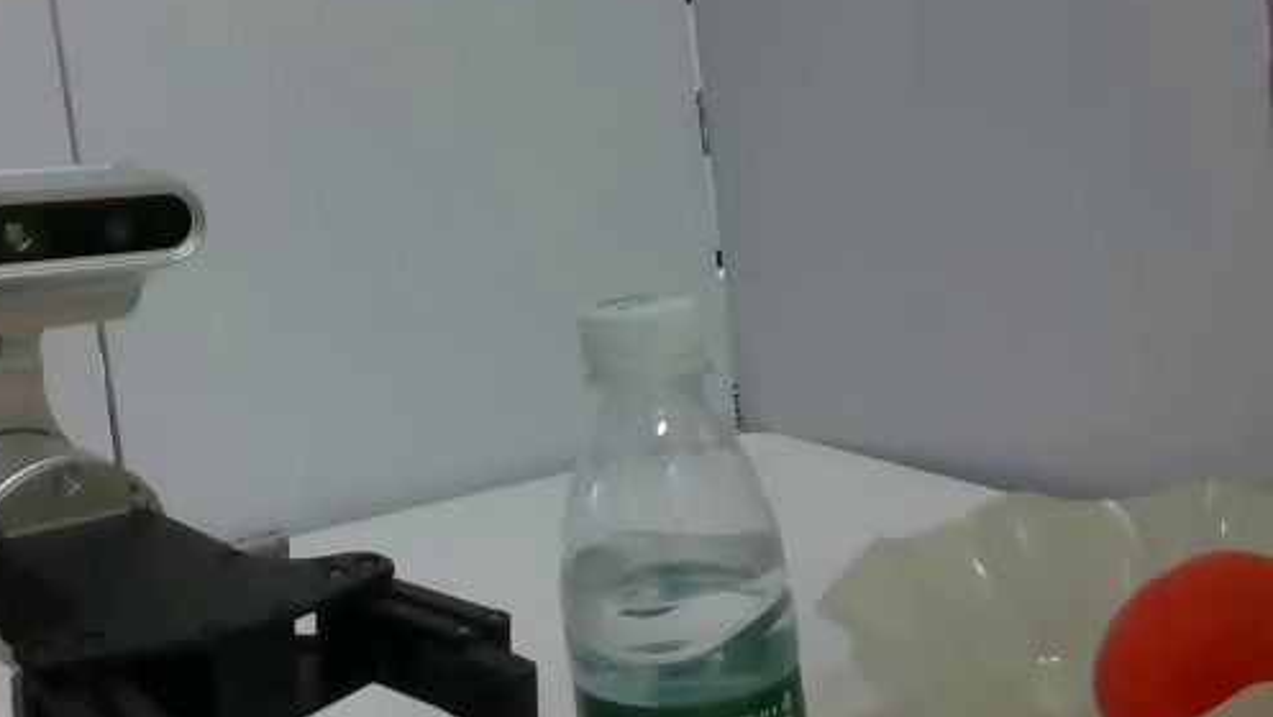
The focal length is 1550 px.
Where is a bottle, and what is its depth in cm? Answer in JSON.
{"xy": [677, 608], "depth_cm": 38.2}
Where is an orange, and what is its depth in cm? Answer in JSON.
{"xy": [1189, 646], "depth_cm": 45.3}
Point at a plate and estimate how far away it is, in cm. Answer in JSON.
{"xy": [1018, 623], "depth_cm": 56.0}
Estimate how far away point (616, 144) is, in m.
1.002
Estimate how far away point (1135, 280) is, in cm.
74.7
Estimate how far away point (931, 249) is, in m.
0.863
